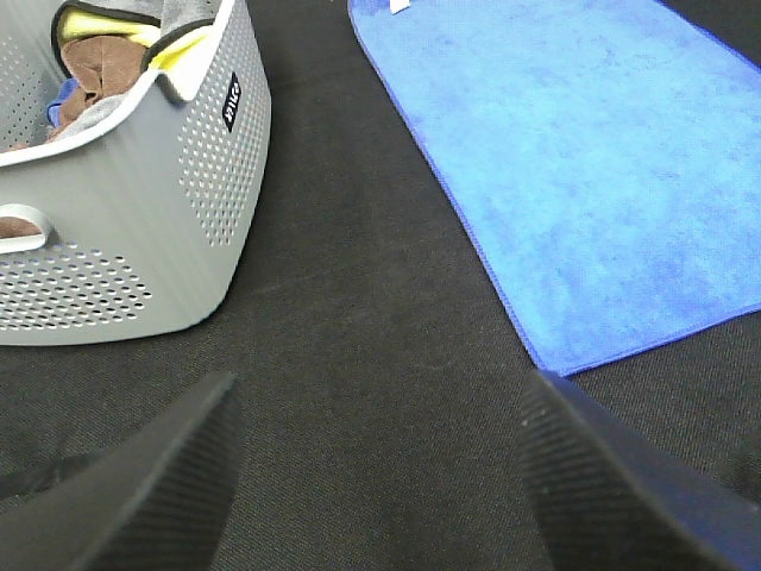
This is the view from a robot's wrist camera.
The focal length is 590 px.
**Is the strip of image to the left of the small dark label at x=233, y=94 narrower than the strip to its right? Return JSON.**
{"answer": "yes"}

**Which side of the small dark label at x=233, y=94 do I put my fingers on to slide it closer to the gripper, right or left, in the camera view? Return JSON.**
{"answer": "left"}

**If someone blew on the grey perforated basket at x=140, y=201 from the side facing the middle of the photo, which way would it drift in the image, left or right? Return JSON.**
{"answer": "left"}

